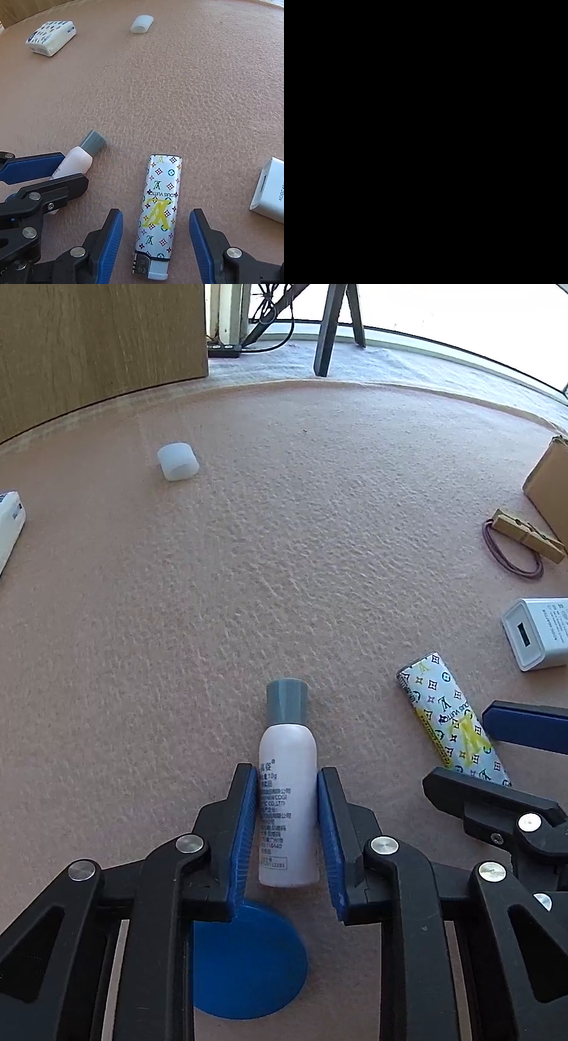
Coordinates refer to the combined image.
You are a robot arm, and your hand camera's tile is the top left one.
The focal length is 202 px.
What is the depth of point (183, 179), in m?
0.14
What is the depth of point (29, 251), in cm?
6.8
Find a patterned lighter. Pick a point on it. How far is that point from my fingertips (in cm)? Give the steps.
Where the fingertips would meet: pixel (157, 217), depth ~ 12.9 cm
Patterned lighter: pixel (159, 213), depth ~ 12.2 cm
Ahead = object depth - fingertip depth = 12.2 - 12.9 = -0.7 cm
Right of the fingertips ~ 0.2 cm
Down from the fingertips ~ -0.5 cm
Distance = sqrt(ahead**2 + right**2 + down**2) = sqrt((-0.7)**2 + 0.2**2 + (-0.5)**2) = 0.9 cm
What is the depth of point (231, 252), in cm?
7.4
